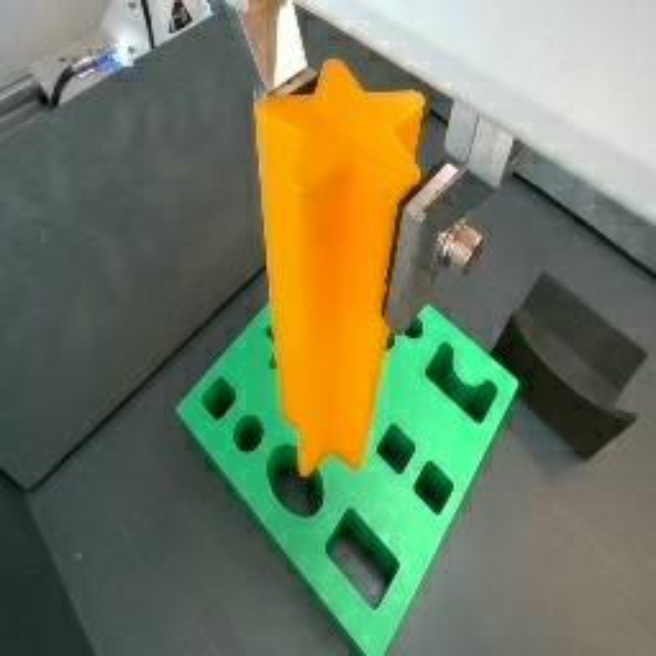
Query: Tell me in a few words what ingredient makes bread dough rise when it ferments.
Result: Yeast
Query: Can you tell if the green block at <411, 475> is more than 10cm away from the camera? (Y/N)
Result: Y
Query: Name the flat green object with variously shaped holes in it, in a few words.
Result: A shape-sorting board
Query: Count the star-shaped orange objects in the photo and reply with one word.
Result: One
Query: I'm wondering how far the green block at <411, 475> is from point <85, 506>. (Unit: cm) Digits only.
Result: 30.1
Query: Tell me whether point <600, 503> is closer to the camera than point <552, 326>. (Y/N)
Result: Y
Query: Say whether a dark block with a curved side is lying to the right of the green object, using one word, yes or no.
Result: Yes
